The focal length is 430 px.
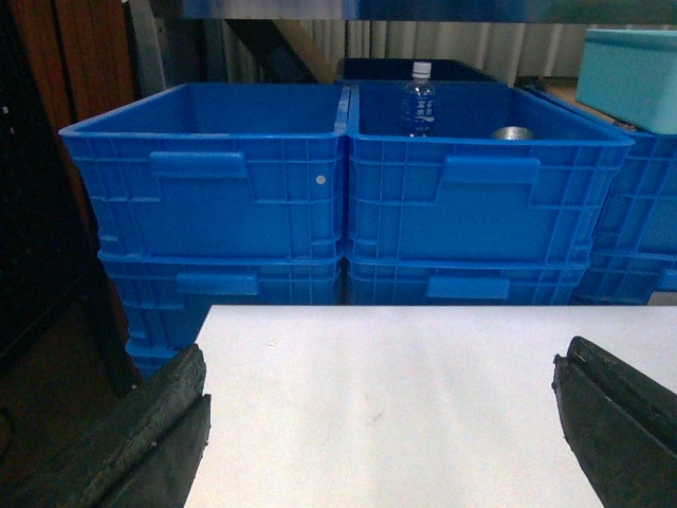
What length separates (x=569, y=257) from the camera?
1.760 ft

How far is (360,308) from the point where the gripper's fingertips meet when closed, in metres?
0.443

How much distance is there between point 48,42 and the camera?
2.535 ft

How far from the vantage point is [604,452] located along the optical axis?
0.085 meters

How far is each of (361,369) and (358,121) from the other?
29.9 cm

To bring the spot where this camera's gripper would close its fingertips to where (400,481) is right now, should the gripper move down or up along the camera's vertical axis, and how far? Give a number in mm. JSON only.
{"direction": "down", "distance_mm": 153}

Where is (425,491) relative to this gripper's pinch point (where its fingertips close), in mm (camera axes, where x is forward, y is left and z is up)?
(235, -53, -158)

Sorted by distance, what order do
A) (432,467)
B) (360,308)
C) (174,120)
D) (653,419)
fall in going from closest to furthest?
(653,419)
(432,467)
(360,308)
(174,120)

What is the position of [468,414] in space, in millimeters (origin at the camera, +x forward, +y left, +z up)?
(404, -115, -144)

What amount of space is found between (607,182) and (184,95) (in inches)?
27.59

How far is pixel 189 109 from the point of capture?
2.657 ft

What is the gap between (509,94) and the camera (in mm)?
833

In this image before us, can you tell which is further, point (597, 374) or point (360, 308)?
point (360, 308)

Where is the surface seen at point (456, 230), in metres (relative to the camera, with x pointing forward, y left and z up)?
(0.519, -0.133, 0.040)

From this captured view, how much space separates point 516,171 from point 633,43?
24.3 centimetres

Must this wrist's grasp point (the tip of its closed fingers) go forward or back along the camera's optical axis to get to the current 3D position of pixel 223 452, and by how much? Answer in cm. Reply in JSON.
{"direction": "forward", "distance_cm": 26.5}

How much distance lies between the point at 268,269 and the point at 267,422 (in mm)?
205

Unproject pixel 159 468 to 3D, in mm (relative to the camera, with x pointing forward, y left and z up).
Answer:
(82, 36, -40)

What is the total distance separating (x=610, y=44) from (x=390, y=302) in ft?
1.487

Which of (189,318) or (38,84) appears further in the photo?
(38,84)

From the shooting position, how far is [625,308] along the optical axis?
548 mm

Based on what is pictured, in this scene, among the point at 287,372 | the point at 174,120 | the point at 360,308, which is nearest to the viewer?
the point at 287,372

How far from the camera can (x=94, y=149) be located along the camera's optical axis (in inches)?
18.20

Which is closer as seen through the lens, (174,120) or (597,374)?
(597,374)

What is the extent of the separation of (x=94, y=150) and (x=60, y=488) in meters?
0.486

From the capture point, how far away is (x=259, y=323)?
51.4 centimetres

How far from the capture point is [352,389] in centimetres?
43.0
